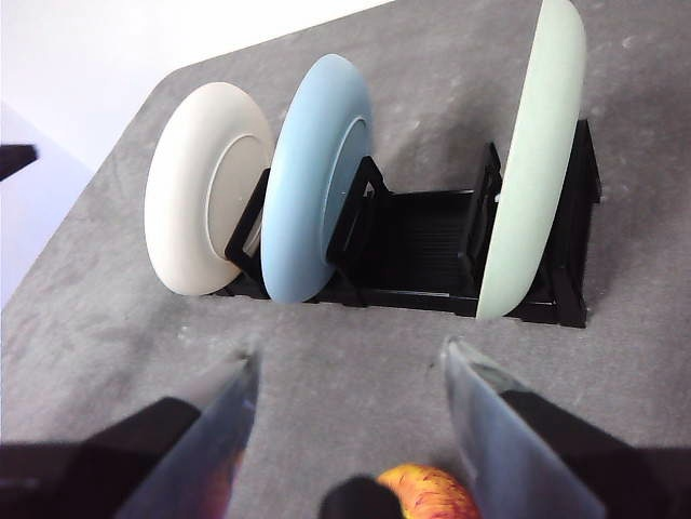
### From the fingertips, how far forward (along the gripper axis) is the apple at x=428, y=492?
8.5 cm.

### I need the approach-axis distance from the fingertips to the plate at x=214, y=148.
31.2 cm.

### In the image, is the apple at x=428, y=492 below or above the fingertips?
Below.

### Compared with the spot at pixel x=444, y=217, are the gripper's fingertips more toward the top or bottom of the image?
Bottom.

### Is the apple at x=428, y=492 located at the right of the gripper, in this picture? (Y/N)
Y.

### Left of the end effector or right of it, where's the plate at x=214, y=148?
Left.

